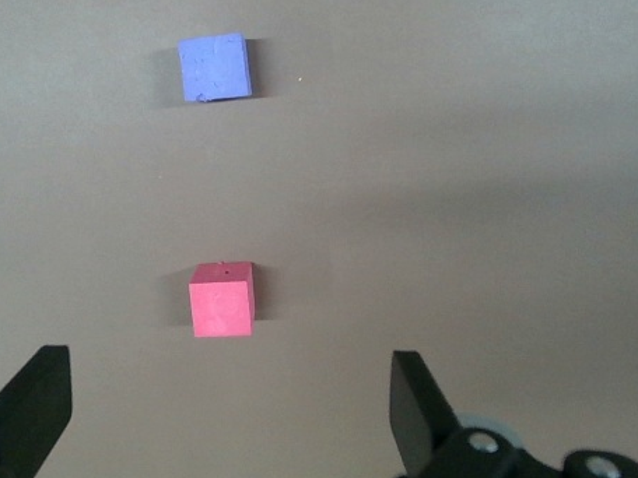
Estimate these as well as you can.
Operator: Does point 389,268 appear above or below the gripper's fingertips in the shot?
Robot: In the shot, point 389,268 is above the gripper's fingertips.
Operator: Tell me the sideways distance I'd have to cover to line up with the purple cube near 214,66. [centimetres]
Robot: From here, 3.9 cm left.
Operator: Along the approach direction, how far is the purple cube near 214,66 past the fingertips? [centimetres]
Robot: The purple cube near 214,66: 36.3 cm.
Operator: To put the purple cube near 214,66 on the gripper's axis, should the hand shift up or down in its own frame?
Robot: In the gripper frame, pointing straight at the purple cube near 214,66 requires the gripper to move up.
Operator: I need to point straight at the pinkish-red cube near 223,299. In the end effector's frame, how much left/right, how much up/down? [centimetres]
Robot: The in-plane displacement from the gripper axis to the pinkish-red cube near 223,299 amounts to 3.4 cm left and 9.7 cm down.
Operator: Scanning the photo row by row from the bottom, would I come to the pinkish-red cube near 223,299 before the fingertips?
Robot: No.
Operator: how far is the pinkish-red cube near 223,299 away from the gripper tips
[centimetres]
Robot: The fingertips are 39.4 cm from the pinkish-red cube near 223,299.
